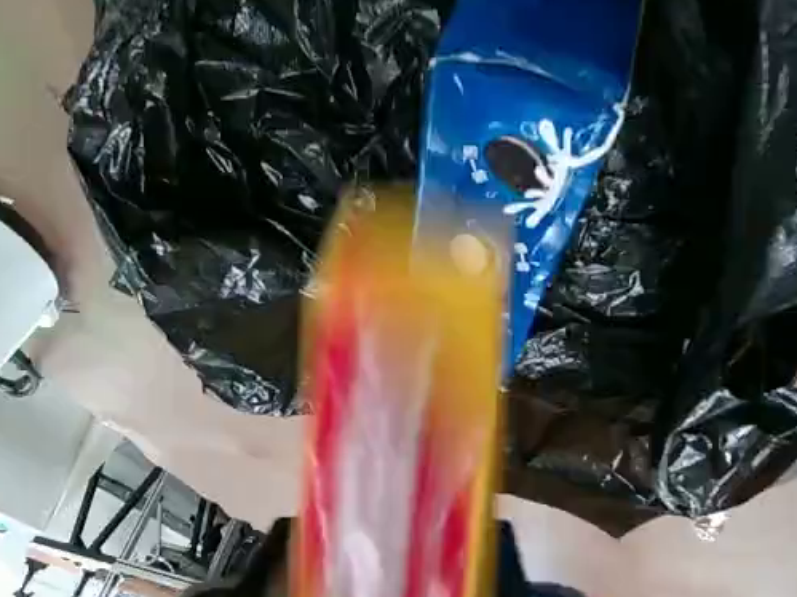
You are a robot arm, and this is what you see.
Using the gripper's own axes, the move from the fingertips to the blue packet seen at (529, 79) is 1.4 inches right, 4.7 inches up and 1.0 inches forward.
